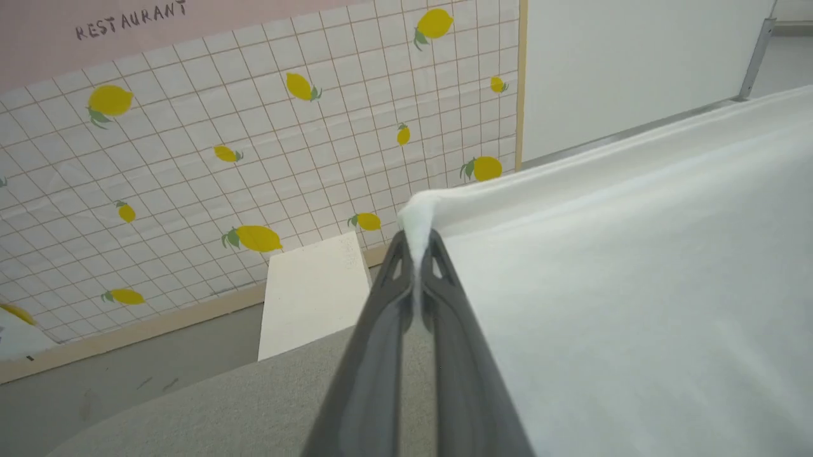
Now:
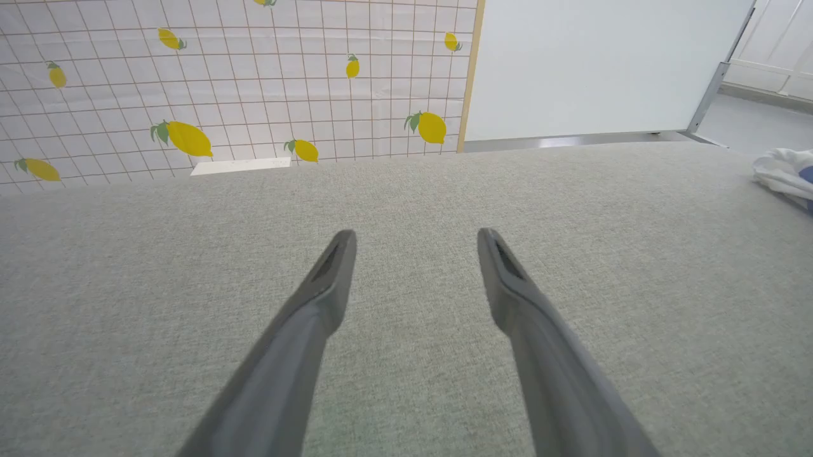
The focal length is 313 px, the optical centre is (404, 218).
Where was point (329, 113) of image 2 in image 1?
[386, 182]
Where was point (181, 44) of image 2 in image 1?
[238, 156]
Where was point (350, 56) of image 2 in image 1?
[400, 125]
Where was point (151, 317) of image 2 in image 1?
out of view
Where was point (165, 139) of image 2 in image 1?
[236, 244]
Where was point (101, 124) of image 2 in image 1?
[175, 245]
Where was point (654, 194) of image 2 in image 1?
out of view
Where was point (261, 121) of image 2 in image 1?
[323, 206]
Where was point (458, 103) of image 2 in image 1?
[511, 139]
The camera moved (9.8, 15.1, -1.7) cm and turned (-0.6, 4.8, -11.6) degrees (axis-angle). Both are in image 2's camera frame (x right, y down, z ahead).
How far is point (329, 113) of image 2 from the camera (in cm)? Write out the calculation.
Match in image 1: (386, 182)
Lens distortion: small
With the camera's turn undone = (386, 182) rotated by (0.6, -4.8, 11.6) degrees = (368, 173)
Parallax in y = 173 - 113 = 60 px
Pixels from centre = 173 - 218 = -45 px
Depth = (focal length · move down - pixels from centre · move ahead) / parallax = (313 · 15.1 - (-45) · (-1.7)) / 60 = (4726.3 - 76.5) / 60 = 4649.8 / 60 = 77.5 cm
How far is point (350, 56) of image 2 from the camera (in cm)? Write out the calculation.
Match in image 1: (400, 125)
Lens distortion: small
With the camera's turn undone = (400, 125) rotated by (0.6, -4.8, 11.6) degrees = (393, 120)
Parallax in y = 120 - 56 = 64 px
Pixels from centre = 120 - 218 = -98 px
Depth = (focal length · move down - pixels from centre · move ahead) / parallax = (313 · 15.1 - (-98) · (-1.7)) / 64 = (4726.3 - 166.6) / 64 = 4559.7 / 64 = 71.2 cm
